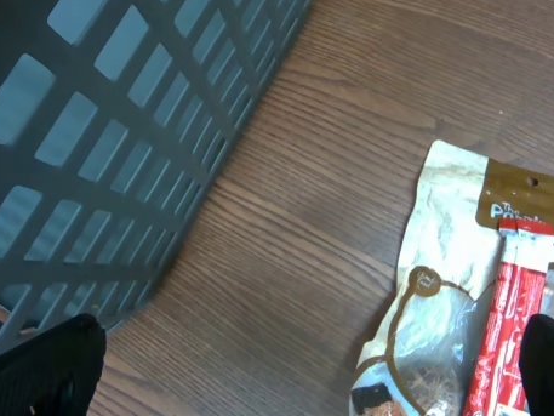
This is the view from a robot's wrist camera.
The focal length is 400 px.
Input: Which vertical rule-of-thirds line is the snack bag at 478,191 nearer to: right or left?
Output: Right
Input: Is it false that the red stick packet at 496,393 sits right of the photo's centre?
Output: No
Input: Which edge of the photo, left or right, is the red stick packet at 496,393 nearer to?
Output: Right
